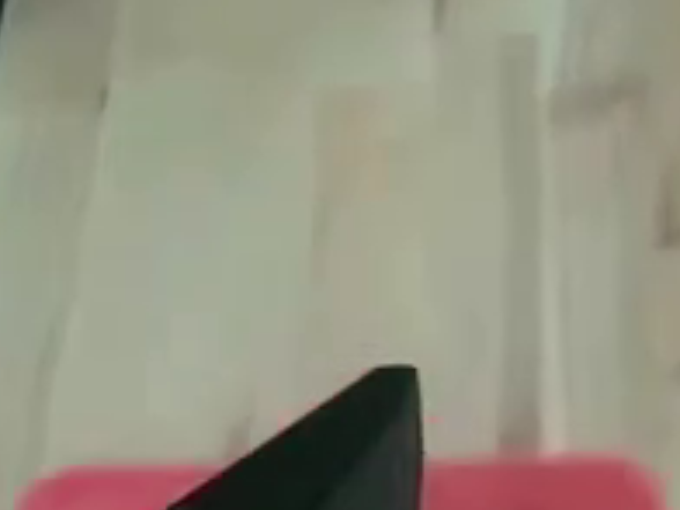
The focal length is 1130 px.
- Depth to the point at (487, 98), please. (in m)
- ~0.449 meters
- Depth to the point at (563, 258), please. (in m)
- ~0.414 meters
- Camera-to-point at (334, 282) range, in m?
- ~0.430 meters
